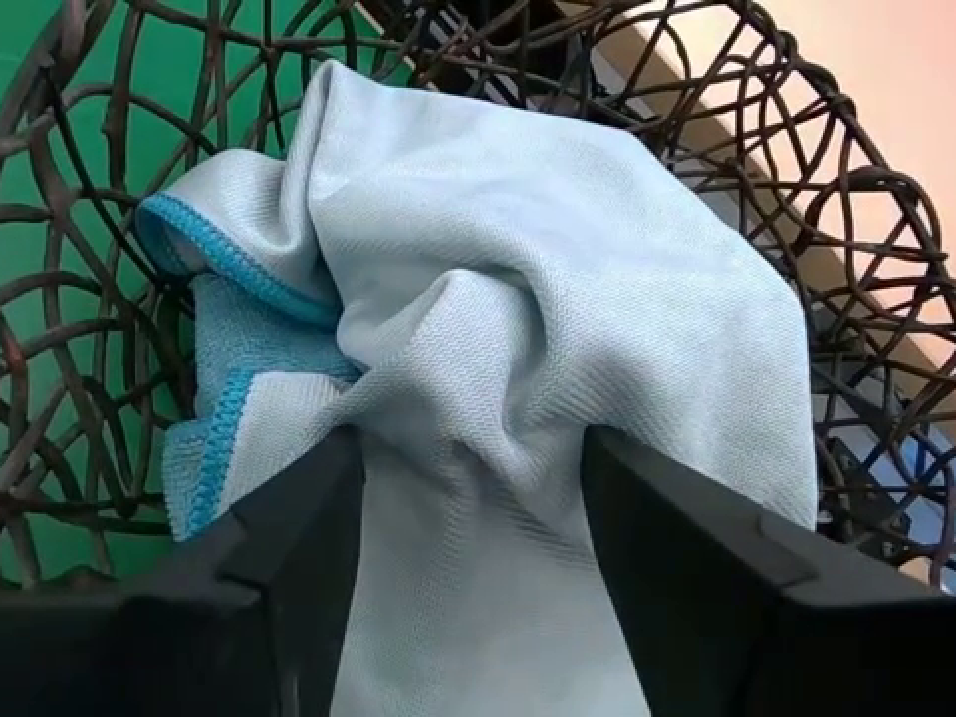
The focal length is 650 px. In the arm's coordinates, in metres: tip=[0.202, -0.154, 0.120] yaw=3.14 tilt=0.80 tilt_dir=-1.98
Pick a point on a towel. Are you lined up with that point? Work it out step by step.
Towel: at (477, 289)
Going straight down, the gripper lands at: (473, 468)
Error right in the image ≈ -0.003 m
Error up in the image ≈ 0.028 m
Image right, in the arm's axes = (cos(yaw), sin(yaw)) = (cos(3.14), sin(3.14)) = (-1.000, 0.002)
Image up, in the arm's axes = (-sin(yaw), cos(yaw)) = (-0.002, -1.000)
Move = error right · image right + error up · image up = -0.003 · (-1.000, 0.002) + 0.028 · (-0.002, -1.000) = (0.003, -0.028) m
New position = tip + move = (0.202, -0.154) + (0.003, -0.028) = (0.205, -0.182) m
Length of the move = √(0.003² + (-0.028)²) = 0.028 m
Lined up (within 0.02 m)? 0.028 ≥ 0.02, so no
